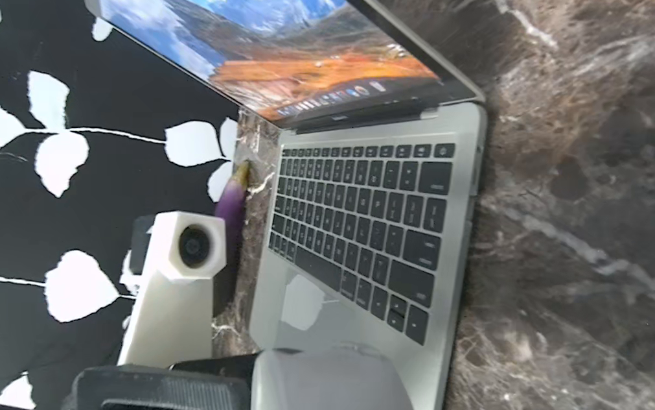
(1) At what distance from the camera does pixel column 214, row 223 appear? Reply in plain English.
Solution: The camera sees pixel column 214, row 223 at a depth of 22 cm.
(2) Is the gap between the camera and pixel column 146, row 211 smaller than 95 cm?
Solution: yes
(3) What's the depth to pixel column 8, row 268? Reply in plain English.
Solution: Pixel column 8, row 268 has a depth from the camera of 63 cm.
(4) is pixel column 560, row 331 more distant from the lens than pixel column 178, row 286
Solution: no
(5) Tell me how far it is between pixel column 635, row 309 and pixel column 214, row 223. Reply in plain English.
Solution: Measured in 3D, the distance from pixel column 635, row 309 to pixel column 214, row 223 is 18 cm.
